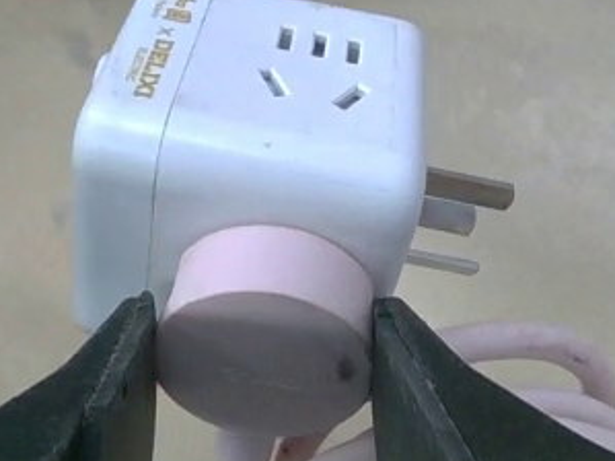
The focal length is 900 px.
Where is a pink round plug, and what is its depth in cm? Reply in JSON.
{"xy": [266, 326], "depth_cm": 13.4}
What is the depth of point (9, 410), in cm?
9.4
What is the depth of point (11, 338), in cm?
41.0
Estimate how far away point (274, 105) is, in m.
0.15
